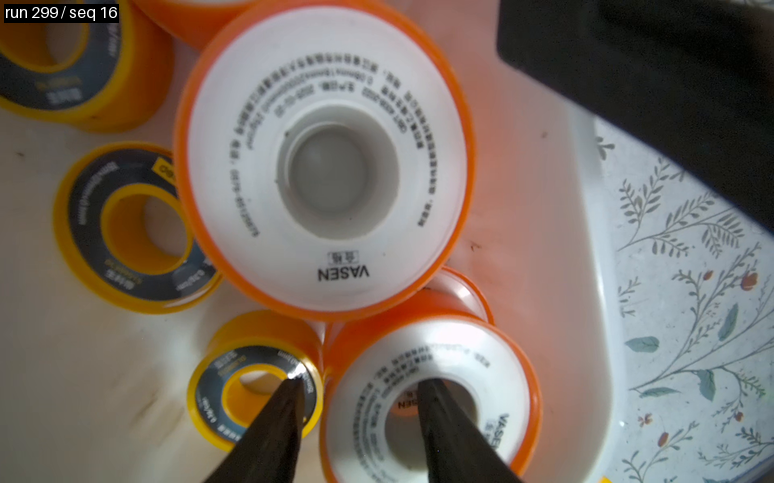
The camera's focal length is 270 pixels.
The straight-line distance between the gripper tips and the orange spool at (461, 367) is 0.034 metres.
